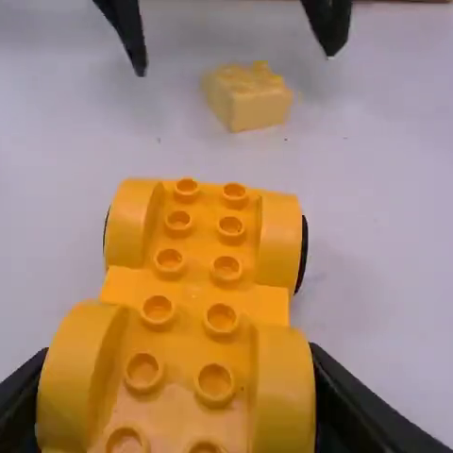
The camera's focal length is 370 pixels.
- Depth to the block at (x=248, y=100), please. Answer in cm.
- 18.3 cm.
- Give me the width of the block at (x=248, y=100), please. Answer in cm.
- 4.6 cm.
